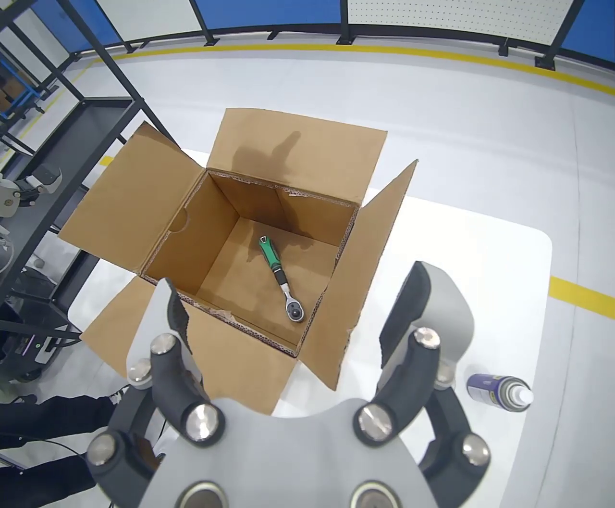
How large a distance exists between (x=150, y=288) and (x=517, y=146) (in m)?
1.759

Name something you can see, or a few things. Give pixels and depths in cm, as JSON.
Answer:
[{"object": "can", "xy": [500, 387], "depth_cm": 28.8}]

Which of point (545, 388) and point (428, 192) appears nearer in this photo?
point (545, 388)

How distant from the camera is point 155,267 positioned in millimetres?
391

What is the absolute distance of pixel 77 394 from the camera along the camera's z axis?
3.465 feet

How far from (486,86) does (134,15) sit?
3.274 m

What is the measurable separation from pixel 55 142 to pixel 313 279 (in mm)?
971

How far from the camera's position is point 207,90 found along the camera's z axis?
1.843 m

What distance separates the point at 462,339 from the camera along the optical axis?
0.081 m

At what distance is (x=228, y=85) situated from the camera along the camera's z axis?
72.00 inches

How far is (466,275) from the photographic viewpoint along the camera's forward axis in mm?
425

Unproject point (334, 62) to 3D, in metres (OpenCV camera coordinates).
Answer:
(0.244, -1.529, 1.755)

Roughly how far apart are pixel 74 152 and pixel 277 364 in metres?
0.868

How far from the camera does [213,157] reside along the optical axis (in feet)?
1.404

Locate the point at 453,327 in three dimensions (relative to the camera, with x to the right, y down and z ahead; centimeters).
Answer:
(5.3, 2.6, 8.1)

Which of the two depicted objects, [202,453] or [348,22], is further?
[348,22]

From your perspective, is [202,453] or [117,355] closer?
[202,453]

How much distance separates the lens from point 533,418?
29.50 inches
